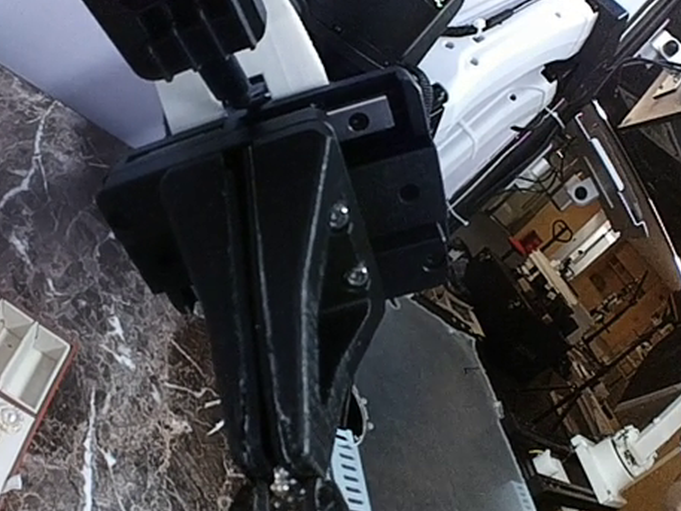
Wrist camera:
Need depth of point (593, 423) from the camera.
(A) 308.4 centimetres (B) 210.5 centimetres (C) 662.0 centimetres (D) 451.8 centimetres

(A)

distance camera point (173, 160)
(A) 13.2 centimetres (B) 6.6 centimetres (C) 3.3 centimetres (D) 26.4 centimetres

(A)

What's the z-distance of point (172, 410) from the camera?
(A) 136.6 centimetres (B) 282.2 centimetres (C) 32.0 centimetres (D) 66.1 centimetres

(C)

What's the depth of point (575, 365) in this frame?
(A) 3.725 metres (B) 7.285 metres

(A)

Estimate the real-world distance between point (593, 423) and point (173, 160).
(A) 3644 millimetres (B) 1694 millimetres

(A)

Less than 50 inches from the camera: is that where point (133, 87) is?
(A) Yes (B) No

(A)

